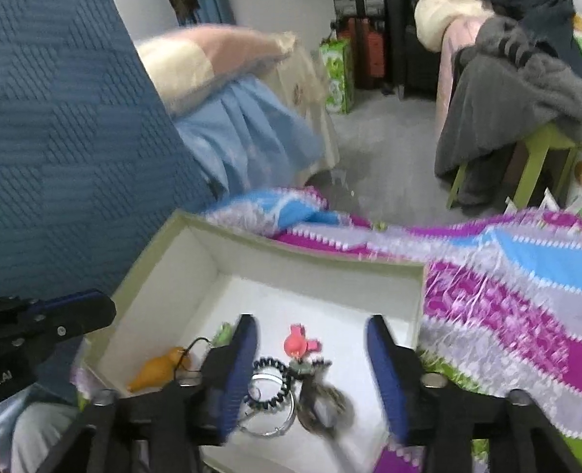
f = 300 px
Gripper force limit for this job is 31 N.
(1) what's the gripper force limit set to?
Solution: The gripper force limit is 31 N.
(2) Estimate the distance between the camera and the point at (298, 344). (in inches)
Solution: Around 11.0 inches
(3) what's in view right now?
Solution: An open box of small items on a colorful patterned cloth, with black gripper fingers in front and fabrics, a green chair and a green box behind.
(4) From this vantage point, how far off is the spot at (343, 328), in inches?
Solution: Around 11.2 inches
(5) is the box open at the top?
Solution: Yes, it's open.
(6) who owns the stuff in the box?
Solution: Can't tell from the photo.
